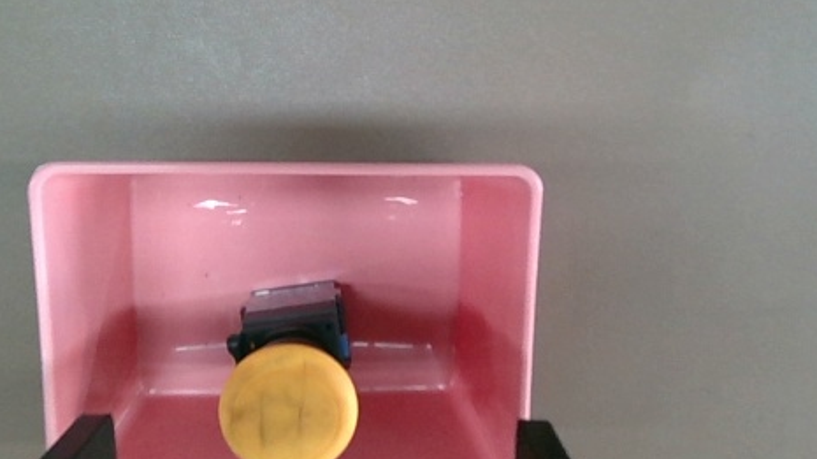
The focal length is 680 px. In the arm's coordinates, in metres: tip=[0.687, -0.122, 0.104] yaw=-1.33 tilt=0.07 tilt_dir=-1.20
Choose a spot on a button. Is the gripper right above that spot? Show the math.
Button: at (289, 408)
Where the gripper would land: (320, 393)
Offset right in the picture ≈ -0.008 m
Offset up in the picture ≈ -0.004 m
Picture right, in the arm's axes = (cos(yaw), sin(yaw)) = (cos(-1.33), sin(-1.33)) = (0.238, -0.971)
Picture up, in the arm's axes = (-sin(yaw), cos(yaw)) = (0.971, 0.238)
Move = offset right × picture right + offset up × picture up = -0.008 × (0.238, -0.971) + (-0.004) × (0.971, 0.238) = (-0.006, 0.007) m
New position = tip + move = (0.687, -0.122) + (-0.006, 0.007) = (0.681, -0.115) m
Length of the move = √((-0.006)² + 0.007²) = 0.009 m
Lined up (within 0.02 m)? 0.009 < 0.02, so yes
